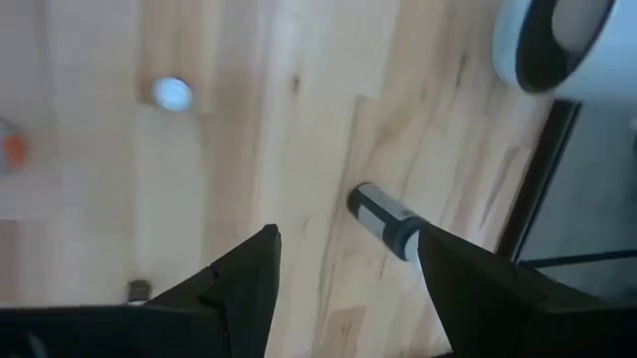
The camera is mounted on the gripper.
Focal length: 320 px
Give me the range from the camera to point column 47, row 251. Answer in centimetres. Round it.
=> 21 cm
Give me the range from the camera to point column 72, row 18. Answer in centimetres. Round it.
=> 18 cm
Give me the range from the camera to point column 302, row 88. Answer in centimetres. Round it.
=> 24 cm
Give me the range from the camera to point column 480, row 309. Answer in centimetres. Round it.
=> 7 cm
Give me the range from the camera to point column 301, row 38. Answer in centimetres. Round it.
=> 23 cm
